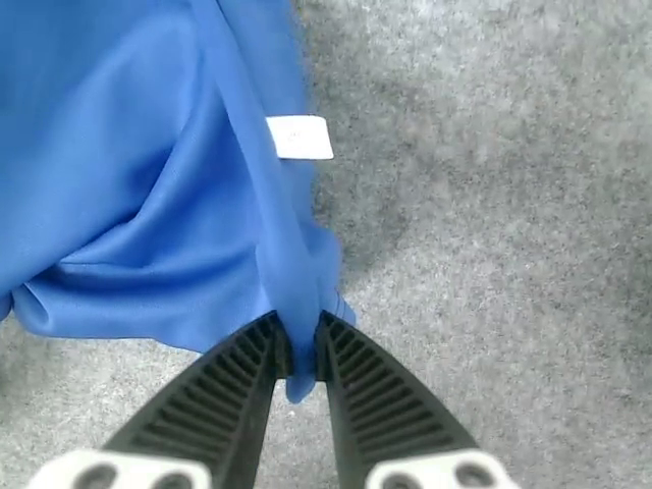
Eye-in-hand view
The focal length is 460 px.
range to the point at column 592, row 385: 9.0 inches.
the point at column 592, row 385 ↔ the point at column 63, row 403 distance: 10.5 inches.
depth at the point at column 522, row 251: 8.7 inches.
the point at column 418, row 43 range from camera: 8.1 inches.
the point at column 188, row 357 depth estimate: 9.1 inches.
